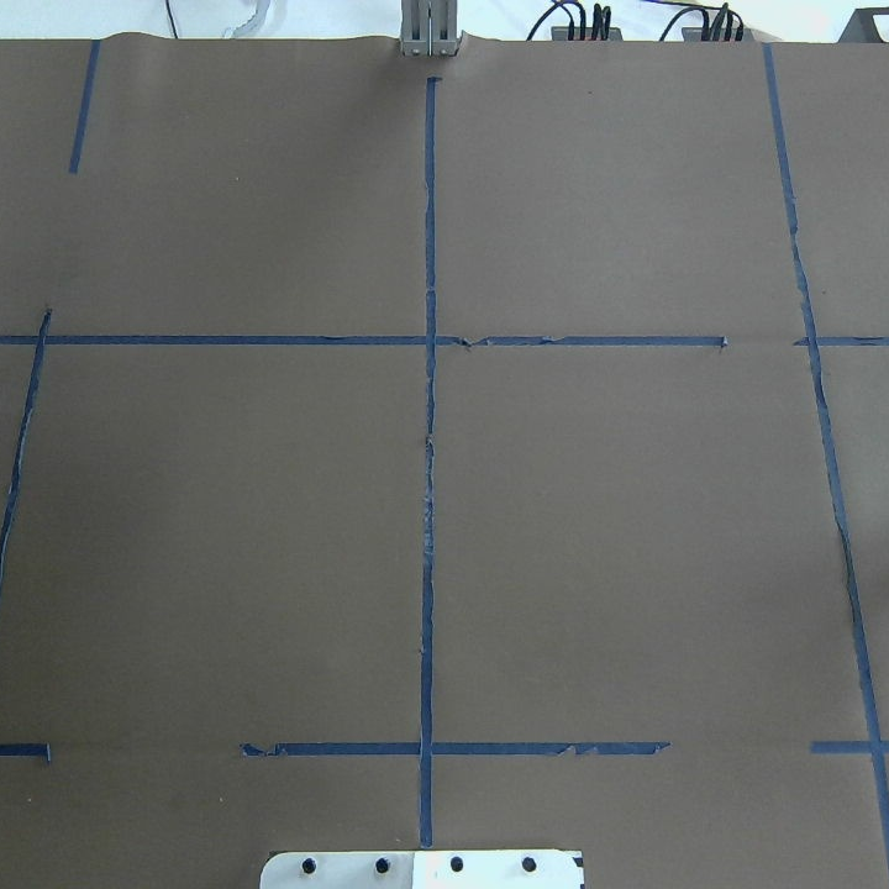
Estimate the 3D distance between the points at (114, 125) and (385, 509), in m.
0.557
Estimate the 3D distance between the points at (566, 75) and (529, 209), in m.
0.198
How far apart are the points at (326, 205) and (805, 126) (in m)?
0.561
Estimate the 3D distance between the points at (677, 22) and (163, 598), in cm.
99.6
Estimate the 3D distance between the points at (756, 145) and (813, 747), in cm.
65.4
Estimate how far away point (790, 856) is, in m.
0.730
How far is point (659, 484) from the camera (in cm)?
84.8
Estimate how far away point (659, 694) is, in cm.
77.2
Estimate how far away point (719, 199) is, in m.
0.964
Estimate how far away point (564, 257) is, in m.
0.932
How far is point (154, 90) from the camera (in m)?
1.012
